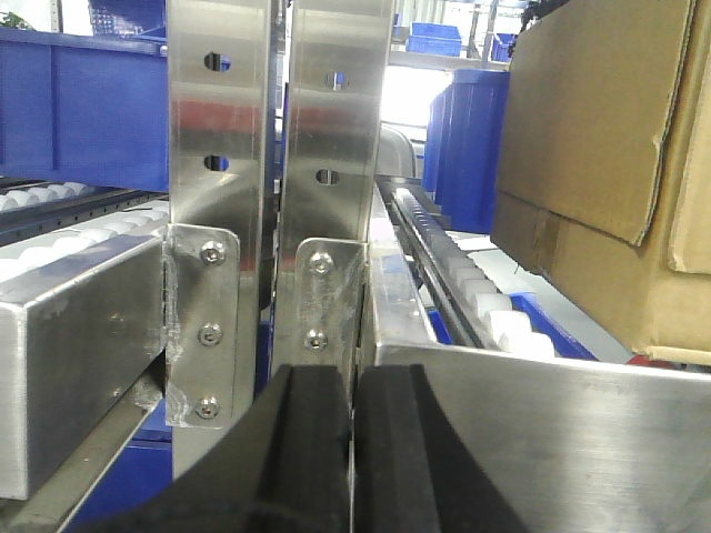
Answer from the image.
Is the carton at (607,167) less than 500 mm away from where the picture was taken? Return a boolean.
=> true
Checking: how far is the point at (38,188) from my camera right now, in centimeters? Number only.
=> 65.7
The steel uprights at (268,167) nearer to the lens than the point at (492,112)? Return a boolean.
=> true
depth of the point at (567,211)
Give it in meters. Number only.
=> 0.393
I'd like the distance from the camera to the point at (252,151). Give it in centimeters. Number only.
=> 27.5
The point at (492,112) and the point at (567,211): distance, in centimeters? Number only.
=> 29.0
